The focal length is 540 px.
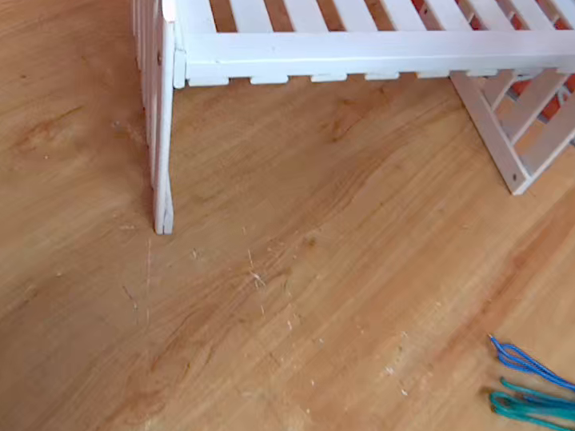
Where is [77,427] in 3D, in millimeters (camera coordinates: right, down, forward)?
(-115, 107, 289)

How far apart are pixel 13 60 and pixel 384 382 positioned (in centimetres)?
35.7

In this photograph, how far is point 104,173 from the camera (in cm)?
37.6

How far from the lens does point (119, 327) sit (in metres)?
0.322

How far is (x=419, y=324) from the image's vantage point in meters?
0.365

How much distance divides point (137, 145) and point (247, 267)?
123 mm

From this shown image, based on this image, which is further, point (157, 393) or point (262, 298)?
point (262, 298)

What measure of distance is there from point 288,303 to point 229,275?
0.042 metres

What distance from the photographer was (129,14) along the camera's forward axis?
0.468m

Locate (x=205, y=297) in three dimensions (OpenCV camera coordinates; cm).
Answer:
(-5.3, 4.8, 34.4)

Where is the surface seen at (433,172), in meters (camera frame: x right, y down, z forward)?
(0.118, -0.034, 0.442)

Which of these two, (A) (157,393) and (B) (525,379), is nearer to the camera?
(A) (157,393)

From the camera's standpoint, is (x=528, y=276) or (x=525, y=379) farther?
(x=528, y=276)

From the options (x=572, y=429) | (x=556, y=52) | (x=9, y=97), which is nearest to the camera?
(x=556, y=52)

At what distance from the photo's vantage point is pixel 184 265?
13.86 inches

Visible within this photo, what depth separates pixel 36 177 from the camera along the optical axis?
363 millimetres

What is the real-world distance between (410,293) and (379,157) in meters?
0.113

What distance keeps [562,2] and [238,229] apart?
0.263m

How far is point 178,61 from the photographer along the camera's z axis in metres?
0.246

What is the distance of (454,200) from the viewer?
43.1cm

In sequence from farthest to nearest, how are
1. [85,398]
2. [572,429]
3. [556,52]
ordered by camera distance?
[572,429] > [556,52] > [85,398]

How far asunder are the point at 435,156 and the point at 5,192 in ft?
1.080

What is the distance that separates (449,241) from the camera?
1.339ft
